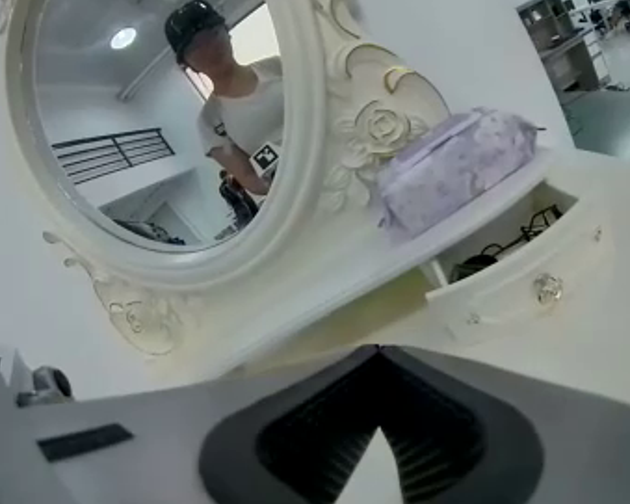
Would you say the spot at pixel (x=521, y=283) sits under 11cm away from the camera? no
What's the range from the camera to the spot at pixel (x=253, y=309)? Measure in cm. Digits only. 43.1
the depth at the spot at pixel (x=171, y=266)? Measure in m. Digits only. 0.417
